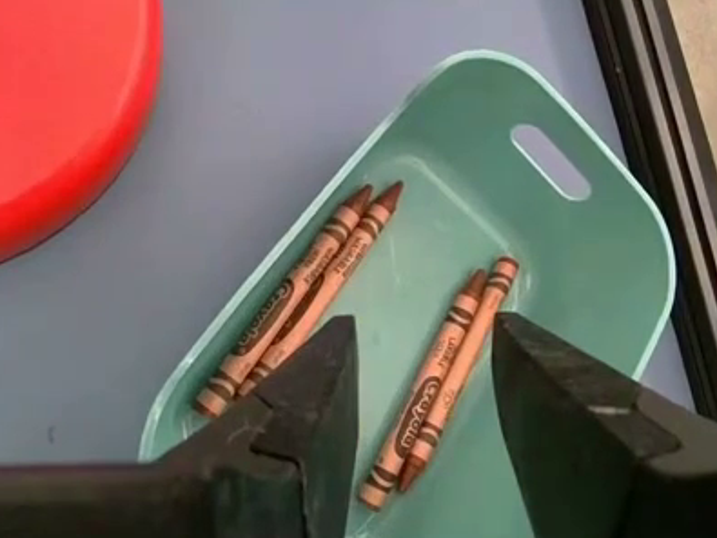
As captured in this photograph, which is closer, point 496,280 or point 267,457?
point 267,457

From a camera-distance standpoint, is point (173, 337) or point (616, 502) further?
point (173, 337)

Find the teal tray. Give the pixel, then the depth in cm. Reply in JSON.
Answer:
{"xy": [612, 260], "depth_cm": 19.7}

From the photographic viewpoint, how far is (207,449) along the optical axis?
6.3 centimetres

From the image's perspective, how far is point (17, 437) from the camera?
16.3cm

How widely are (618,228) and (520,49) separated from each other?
9.7 cm

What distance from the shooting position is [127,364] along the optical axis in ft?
0.576

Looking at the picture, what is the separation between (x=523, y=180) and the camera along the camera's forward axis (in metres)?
0.203

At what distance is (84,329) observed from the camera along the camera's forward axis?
0.172 metres

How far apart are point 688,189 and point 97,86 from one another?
23.4 cm

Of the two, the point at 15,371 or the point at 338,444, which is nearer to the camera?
the point at 338,444

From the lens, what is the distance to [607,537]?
0.065 meters

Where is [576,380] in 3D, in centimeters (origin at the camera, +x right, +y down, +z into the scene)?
(2.8, 1.4, 7.7)

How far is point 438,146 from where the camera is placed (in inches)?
8.08

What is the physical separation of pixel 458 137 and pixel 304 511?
6.15 inches

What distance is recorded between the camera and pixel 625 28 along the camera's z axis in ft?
0.820

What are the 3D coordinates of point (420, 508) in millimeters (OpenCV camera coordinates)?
(20, 78, 197)

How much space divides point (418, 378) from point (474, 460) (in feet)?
0.105
